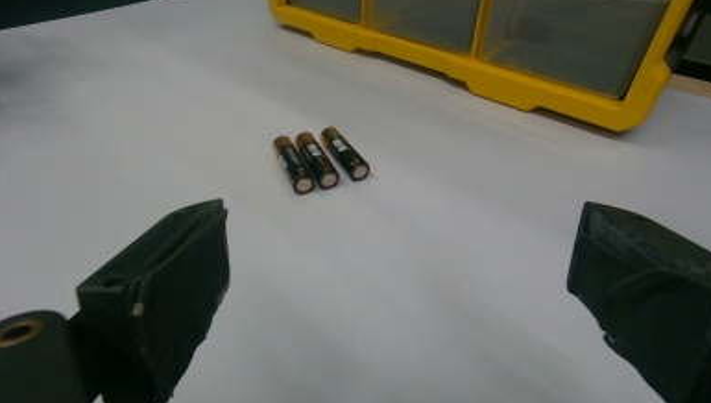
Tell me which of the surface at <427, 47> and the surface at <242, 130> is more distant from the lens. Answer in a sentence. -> The surface at <427, 47> is more distant.
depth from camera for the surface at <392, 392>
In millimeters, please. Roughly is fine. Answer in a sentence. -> I'd say 161 millimetres.
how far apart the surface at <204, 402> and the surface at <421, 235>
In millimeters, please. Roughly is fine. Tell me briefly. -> About 133 millimetres apart.
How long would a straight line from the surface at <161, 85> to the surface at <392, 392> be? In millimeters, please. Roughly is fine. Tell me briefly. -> Approximately 331 millimetres.
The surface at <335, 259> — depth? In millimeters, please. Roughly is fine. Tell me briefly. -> About 214 millimetres from the camera.
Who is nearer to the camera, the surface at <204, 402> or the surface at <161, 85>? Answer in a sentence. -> The surface at <204, 402> is nearer.
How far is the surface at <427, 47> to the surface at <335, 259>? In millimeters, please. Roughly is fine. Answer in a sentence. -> My estimate is 246 millimetres.
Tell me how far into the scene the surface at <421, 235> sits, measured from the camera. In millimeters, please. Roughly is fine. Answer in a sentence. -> That's 227 millimetres.
